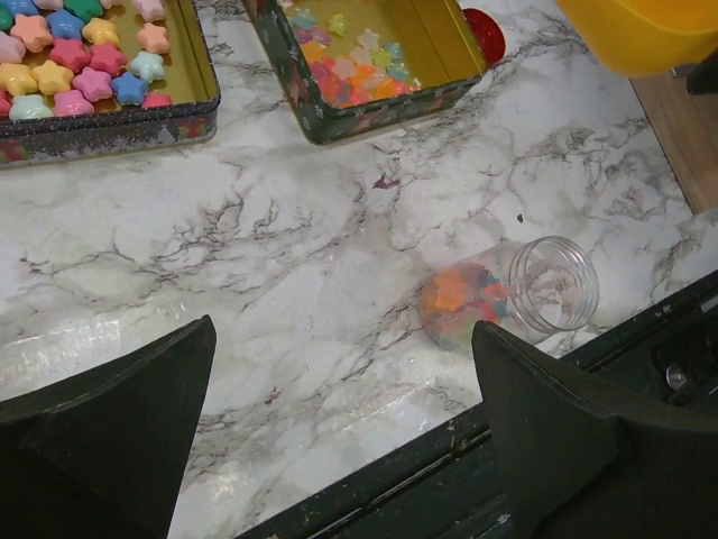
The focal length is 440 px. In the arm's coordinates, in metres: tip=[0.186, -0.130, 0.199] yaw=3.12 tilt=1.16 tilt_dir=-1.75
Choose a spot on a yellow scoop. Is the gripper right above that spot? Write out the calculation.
Yellow scoop: at (642, 38)
Spot straight below the gripper: (262, 361)
Gap right in the picture ~ 0.159 m
Gap up in the picture ~ 0.159 m
Picture right, in the arm's axes = (cos(yaw), sin(yaw)) = (cos(3.12), sin(3.12)) = (-1.000, 0.022)
Picture up, in the arm's axes = (-sin(yaw), cos(yaw)) = (-0.022, -1.000)
Move = gap right * picture right + gap up * picture up = 0.159 * (-1.000, 0.022) + 0.159 * (-0.022, -1.000) = (-0.162, -0.156) m
Target = tip + move = (0.186, -0.130) + (-0.162, -0.156) = (0.024, -0.286) m
Distance to move = sqrt((-0.162)**2 + (-0.156)**2) = 0.225 m
Lined up (within 0.02 m)? 0.225 >= 0.02, so no
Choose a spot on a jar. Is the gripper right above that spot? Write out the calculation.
Jar: at (534, 289)
Spot straight below the gripper: (262, 361)
Gap right in the picture ~ 0.142 m
Gap up in the picture ~ 0.040 m
Picture right, in the arm's axes = (cos(yaw), sin(yaw)) = (cos(3.12), sin(3.12)) = (-1.000, 0.022)
Picture up, in the arm's axes = (-sin(yaw), cos(yaw)) = (-0.022, -1.000)
Move = gap right * picture right + gap up * picture up = 0.142 * (-1.000, 0.022) + 0.040 * (-0.022, -1.000) = (-0.143, -0.037) m
Target = tip + move = (0.186, -0.130) + (-0.143, -0.037) = (0.043, -0.167) m
Distance to move = sqrt((-0.143)**2 + (-0.037)**2) = 0.148 m
Lined up (within 0.02 m)? 0.148 >= 0.02, so no
